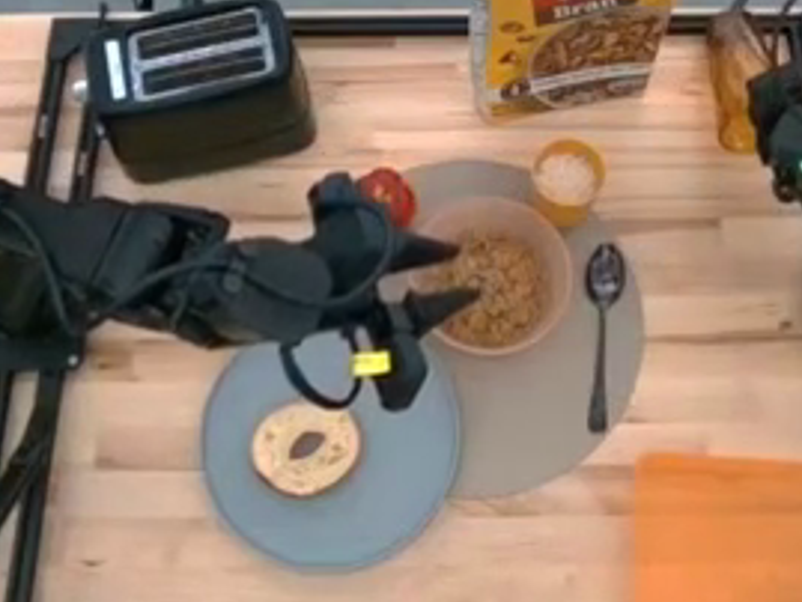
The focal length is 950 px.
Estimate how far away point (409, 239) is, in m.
0.714
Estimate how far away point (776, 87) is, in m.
0.936
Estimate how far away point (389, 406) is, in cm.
63.3
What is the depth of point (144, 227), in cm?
60.9
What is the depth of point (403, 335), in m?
0.631
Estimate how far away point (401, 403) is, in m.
0.636
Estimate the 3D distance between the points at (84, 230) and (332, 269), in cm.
16.0
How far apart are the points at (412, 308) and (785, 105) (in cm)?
49.9
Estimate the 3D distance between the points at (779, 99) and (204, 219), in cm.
60.1
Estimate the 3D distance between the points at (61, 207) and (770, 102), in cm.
66.9
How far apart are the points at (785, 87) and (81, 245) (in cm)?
67.1
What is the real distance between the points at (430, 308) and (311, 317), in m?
0.086
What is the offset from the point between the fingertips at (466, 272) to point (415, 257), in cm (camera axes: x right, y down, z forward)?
-3.9, -1.1, 0.1
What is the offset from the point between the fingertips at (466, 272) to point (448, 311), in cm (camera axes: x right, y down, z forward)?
-1.4, 2.5, -3.1
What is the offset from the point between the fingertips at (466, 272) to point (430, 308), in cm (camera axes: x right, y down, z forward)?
-2.7, 2.0, -5.1
